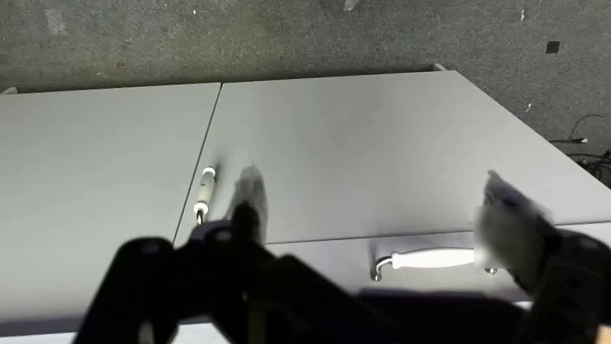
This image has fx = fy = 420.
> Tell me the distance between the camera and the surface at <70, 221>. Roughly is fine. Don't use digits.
Fifty-one centimetres
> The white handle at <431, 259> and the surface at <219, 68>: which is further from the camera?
The surface at <219, 68>
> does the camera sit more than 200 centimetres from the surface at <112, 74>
No
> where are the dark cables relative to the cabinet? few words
On the floor, right of the cabinet
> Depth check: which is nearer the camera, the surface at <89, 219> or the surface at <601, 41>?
The surface at <89, 219>
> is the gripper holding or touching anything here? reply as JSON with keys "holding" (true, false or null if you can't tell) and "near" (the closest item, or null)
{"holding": false, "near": "handle"}
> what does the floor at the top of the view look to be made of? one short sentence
It looks like rough grey concrete or a thin, worn carpet.
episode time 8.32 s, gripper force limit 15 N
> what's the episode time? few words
8.32 s
